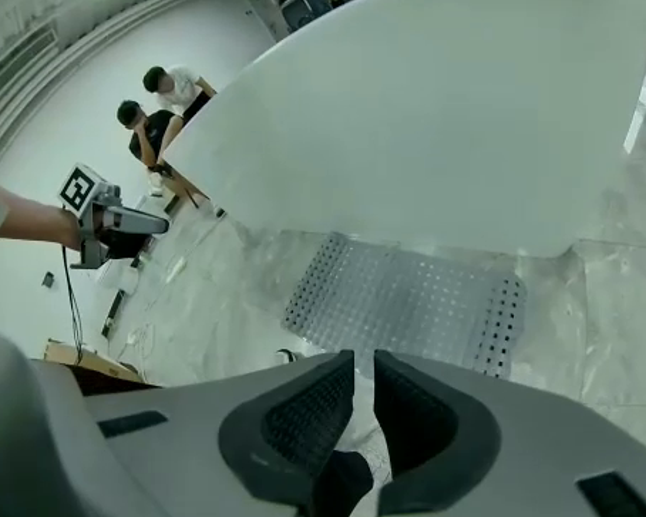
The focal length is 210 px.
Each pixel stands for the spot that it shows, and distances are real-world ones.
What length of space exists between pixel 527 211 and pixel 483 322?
0.852 ft

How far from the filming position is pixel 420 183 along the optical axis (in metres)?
0.378

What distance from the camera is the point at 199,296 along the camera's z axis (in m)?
1.103

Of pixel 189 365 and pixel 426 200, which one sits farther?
pixel 189 365

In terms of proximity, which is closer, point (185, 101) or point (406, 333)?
point (406, 333)

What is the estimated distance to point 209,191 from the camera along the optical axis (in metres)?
0.931

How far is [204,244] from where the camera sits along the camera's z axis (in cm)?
140.6

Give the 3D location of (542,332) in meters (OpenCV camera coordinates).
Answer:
(0.464, 0.172, 0.308)

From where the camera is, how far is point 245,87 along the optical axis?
0.344 metres

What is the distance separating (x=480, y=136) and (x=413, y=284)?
0.389 m

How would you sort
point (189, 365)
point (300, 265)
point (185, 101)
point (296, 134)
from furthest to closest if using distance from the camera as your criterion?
point (185, 101) > point (189, 365) > point (300, 265) > point (296, 134)

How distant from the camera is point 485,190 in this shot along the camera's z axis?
31.0 cm

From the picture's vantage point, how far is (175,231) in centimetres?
201.0

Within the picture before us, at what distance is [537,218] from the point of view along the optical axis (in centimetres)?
29.1

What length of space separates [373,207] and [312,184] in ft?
0.569

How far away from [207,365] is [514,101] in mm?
1186

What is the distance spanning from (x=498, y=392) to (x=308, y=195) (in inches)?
24.23

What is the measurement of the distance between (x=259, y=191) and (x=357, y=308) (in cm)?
50.3

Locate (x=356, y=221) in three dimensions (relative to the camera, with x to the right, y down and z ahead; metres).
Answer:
(0.098, -0.110, 0.622)

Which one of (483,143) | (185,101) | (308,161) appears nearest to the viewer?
(483,143)

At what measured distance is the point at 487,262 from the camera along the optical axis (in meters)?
0.444

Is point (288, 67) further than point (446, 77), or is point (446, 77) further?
point (288, 67)

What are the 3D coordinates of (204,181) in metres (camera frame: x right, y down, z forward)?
(-0.517, -0.319, 0.853)
